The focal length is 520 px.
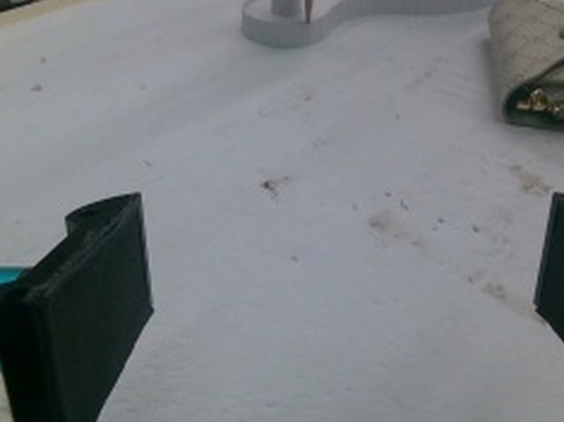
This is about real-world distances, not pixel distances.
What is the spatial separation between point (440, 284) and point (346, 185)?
6.4 cm

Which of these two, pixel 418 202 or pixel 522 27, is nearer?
pixel 418 202

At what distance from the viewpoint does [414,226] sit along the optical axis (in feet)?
0.69

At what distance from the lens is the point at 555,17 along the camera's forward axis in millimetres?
286

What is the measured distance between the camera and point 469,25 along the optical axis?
0.36 meters

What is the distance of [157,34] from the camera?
34.9 cm

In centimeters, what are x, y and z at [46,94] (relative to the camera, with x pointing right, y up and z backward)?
(-13.0, 6.4, -29.2)

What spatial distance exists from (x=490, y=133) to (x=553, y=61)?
0.05 metres

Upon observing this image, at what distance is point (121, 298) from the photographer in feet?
0.30

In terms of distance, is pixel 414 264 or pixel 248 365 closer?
pixel 248 365

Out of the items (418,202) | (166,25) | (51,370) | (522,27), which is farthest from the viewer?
(166,25)

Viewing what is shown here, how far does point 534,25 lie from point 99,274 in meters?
0.29

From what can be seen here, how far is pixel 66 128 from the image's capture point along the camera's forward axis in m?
0.27

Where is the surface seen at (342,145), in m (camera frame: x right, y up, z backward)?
(0.029, 0.032, -0.255)

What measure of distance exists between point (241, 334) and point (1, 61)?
25.2cm

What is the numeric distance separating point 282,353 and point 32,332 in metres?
0.11

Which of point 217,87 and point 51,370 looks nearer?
point 51,370

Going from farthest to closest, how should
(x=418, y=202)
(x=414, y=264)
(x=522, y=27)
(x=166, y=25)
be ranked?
(x=166, y=25) > (x=522, y=27) > (x=418, y=202) > (x=414, y=264)

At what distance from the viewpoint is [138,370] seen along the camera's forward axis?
0.538ft

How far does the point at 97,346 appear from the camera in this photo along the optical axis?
0.266ft

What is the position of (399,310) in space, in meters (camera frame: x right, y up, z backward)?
(0.041, -0.035, -0.180)

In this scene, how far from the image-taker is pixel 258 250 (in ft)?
0.66

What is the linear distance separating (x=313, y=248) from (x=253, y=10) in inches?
7.89
